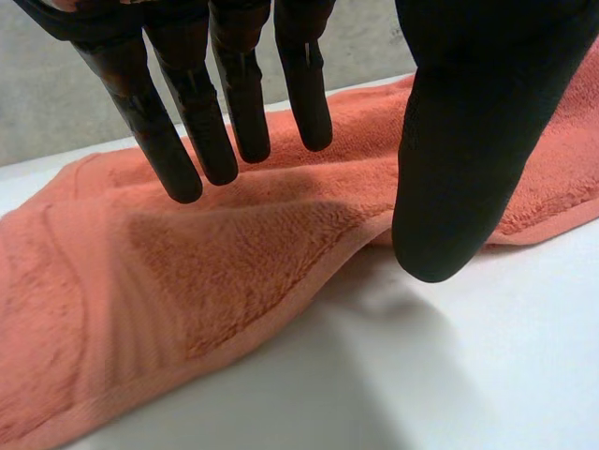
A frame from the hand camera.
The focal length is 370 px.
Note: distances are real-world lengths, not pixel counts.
line length the spot at column 366, row 28 to the spot at column 359, row 74	3.0 in
range to the spot at column 53, row 99	21.7 in
nearer to lens (the spot at column 359, row 74 / the spot at column 63, row 160)	the spot at column 63, row 160
